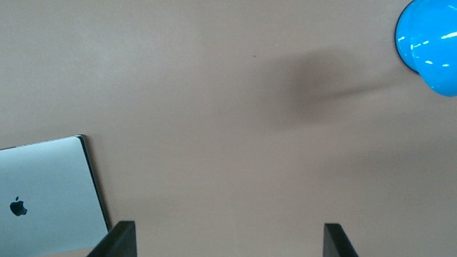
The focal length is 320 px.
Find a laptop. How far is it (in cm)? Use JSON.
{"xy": [45, 202], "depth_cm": 58.6}
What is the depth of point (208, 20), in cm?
54.4
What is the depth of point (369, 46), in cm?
54.6
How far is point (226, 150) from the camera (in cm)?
57.5
